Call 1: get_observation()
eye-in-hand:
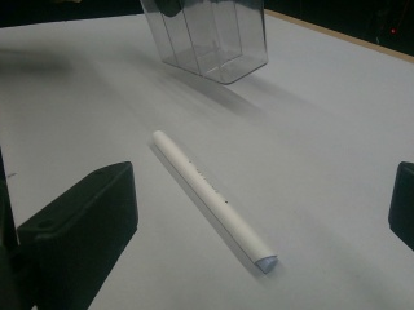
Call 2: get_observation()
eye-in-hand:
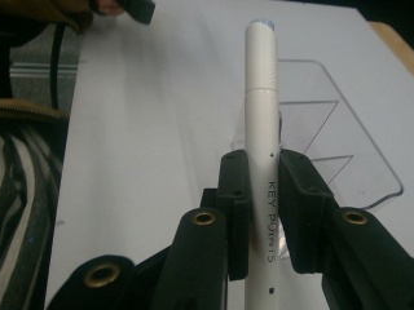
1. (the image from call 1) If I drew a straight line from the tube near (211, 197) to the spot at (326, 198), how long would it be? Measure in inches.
around 3.3 inches
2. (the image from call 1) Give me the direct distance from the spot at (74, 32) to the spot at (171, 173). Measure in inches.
around 15.5 inches
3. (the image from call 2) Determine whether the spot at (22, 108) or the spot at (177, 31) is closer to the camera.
the spot at (22, 108)
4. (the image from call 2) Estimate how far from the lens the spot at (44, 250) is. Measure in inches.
around 8.9 inches
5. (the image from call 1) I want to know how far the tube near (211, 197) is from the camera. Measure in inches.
around 7.3 inches
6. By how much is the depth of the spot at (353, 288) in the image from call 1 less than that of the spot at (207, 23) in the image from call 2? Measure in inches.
11.2 inches
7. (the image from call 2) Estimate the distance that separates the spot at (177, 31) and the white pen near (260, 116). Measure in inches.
around 14.1 inches
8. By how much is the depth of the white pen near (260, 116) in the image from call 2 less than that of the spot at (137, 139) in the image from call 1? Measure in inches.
6.5 inches
